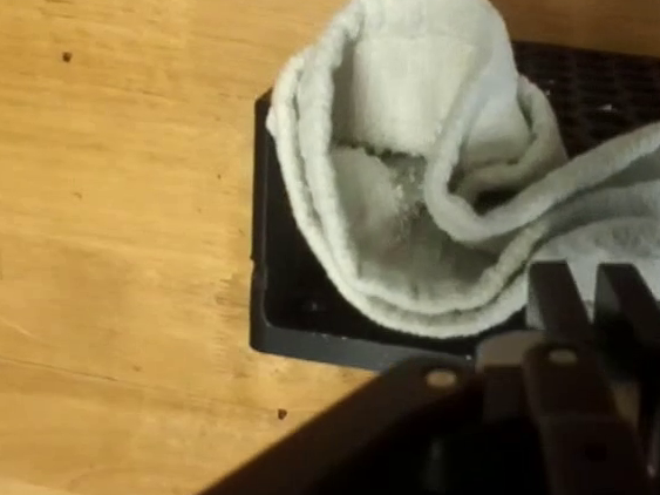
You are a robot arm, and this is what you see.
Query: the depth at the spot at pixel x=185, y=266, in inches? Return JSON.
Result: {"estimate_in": 16.6}
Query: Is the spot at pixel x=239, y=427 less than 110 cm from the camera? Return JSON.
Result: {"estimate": true}
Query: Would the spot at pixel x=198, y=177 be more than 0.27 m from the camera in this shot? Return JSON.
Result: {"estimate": true}
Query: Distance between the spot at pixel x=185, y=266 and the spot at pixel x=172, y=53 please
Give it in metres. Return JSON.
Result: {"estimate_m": 0.103}
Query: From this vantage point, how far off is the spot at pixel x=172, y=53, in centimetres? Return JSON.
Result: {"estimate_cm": 37.8}
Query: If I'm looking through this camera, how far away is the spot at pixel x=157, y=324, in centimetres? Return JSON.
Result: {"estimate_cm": 44.0}
